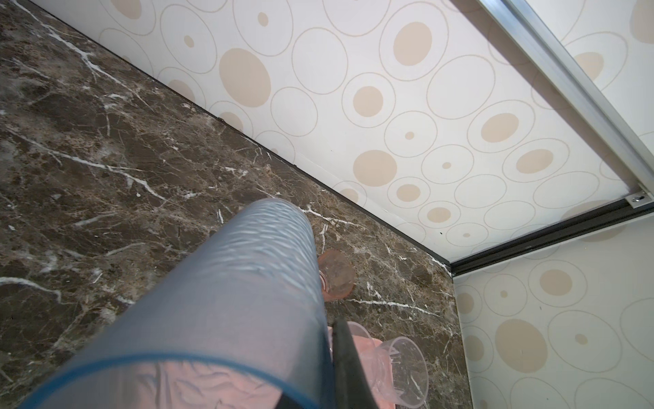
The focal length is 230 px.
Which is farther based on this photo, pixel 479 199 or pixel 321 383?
pixel 479 199

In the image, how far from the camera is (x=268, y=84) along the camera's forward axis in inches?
18.19

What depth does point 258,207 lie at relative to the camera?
154mm

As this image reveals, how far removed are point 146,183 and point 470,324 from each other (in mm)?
822

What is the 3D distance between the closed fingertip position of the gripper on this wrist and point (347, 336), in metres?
0.02

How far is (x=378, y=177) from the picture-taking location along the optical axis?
0.57m

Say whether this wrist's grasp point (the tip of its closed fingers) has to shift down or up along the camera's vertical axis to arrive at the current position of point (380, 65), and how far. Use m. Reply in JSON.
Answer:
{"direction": "up", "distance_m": 0.274}

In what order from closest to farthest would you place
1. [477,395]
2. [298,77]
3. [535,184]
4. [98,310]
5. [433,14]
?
[98,310] → [433,14] → [298,77] → [535,184] → [477,395]

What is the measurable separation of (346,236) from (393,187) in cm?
17.3

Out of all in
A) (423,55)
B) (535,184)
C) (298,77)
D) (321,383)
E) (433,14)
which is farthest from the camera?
(535,184)

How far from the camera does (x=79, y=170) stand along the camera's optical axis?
0.33 m

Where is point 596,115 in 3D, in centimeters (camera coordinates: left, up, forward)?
(-41.7, 12.6, 35.4)

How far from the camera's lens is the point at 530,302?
553 millimetres

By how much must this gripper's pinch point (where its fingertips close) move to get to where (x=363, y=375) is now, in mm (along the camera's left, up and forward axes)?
(-12, 4, -28)

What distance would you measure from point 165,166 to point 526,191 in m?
0.74

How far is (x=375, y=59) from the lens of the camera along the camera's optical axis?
397mm

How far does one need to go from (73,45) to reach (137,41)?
95mm

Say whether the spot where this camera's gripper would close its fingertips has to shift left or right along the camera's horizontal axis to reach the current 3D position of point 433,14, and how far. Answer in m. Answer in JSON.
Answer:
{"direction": "right", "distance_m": 0.159}

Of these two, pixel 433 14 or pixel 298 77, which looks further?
pixel 298 77

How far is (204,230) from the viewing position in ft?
1.24

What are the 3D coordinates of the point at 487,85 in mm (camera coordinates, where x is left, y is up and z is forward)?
(-273, 186, 389)

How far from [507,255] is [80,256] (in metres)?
0.87

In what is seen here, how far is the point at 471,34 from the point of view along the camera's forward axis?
0.35 meters

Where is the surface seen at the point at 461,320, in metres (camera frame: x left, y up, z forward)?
(-0.393, -0.323, 0.672)

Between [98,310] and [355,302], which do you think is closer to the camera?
[98,310]

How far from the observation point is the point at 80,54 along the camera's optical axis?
407 mm

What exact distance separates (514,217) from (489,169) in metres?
0.17
